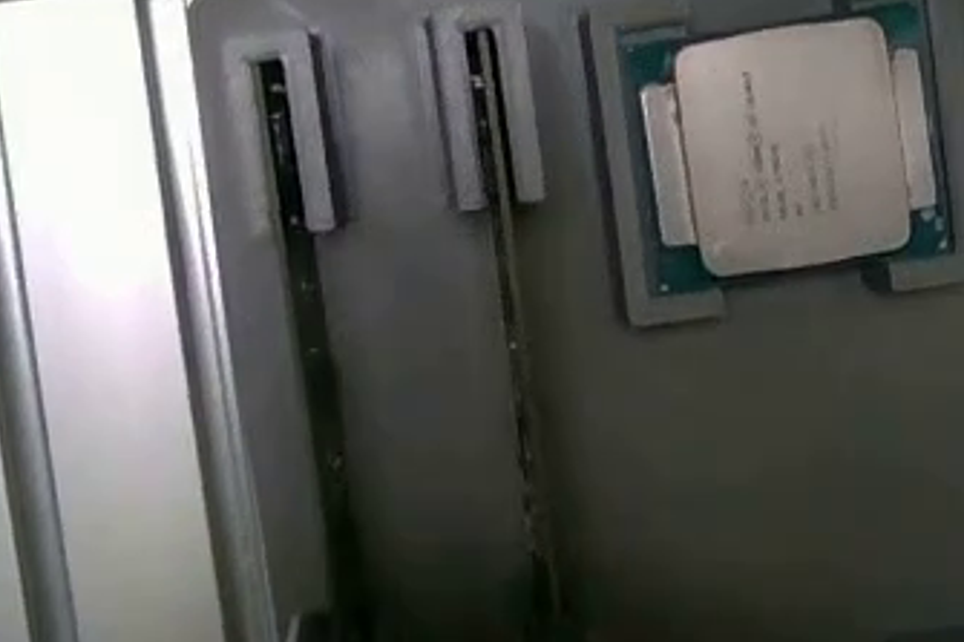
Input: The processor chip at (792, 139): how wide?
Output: Roughly 3.8 centimeters.
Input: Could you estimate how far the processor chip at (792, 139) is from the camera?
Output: Roughly 19.8 centimeters.
